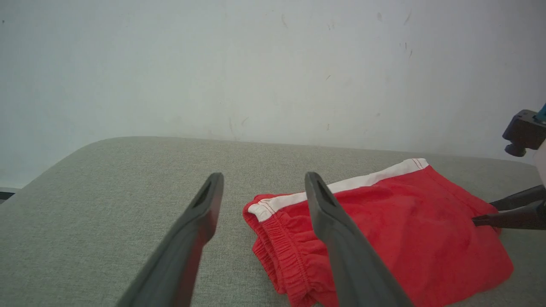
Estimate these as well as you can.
* **depth order the spot at x=40, y=245 vs the spot at x=301, y=265 - farther:** The spot at x=40, y=245
* **greater camera distance (the spot at x=88, y=82, the spot at x=346, y=260):** The spot at x=88, y=82
* **measured depth of the spot at x=313, y=99:** 53.2cm
* **additional distance the spot at x=197, y=128 beyond the spot at x=343, y=15:** 14.5cm
